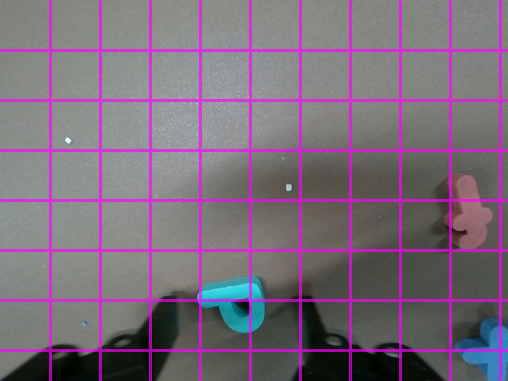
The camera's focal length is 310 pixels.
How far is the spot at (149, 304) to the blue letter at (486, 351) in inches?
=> approx. 6.5 in
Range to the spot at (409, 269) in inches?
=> approx. 5.7 in
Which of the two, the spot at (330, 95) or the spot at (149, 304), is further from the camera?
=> the spot at (149, 304)
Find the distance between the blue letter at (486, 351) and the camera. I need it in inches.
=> approx. 5.6 in
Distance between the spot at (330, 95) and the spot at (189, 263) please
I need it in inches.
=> approx. 4.1 in
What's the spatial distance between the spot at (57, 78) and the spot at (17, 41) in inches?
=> approx. 1.0 in
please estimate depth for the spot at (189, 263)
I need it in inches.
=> approx. 6.0 in
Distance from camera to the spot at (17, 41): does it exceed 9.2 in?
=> nope
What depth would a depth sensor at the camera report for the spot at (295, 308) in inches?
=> approx. 6.0 in
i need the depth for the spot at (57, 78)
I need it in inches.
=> approx. 5.7 in
